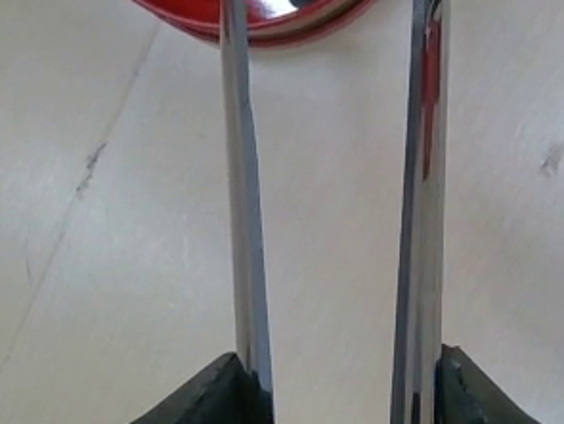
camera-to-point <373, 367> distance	26.3 centimetres.
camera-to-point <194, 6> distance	23.3 centimetres.
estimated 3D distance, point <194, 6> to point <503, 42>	9.8 centimetres.
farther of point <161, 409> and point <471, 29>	Point <471, 29>.
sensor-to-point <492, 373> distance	25.4 centimetres.
